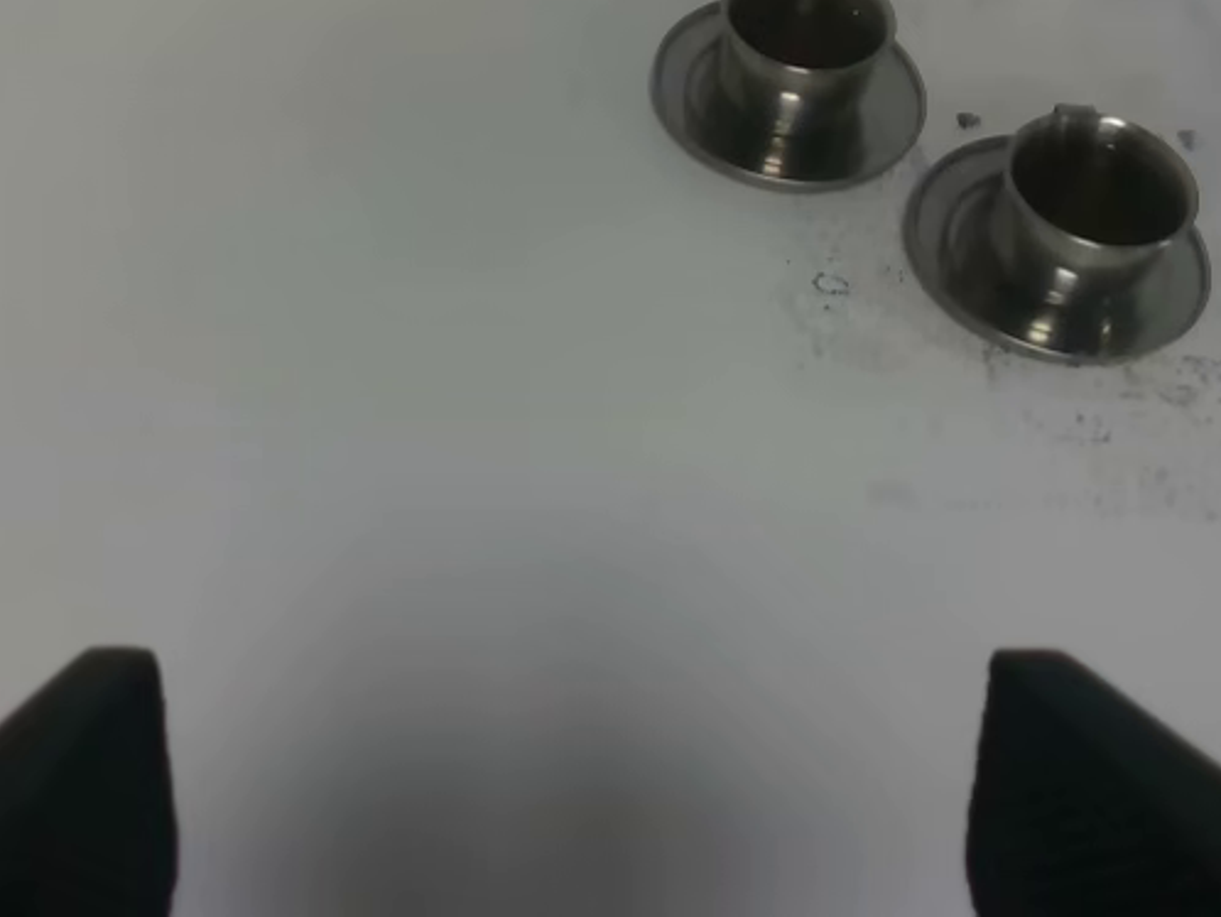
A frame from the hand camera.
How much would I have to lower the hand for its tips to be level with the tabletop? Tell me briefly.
I'd estimate 23.6 centimeters.

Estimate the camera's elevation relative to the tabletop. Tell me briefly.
It's 35.1 centimeters up.

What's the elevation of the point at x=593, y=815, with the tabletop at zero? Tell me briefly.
Its height is 0.0 centimeters.

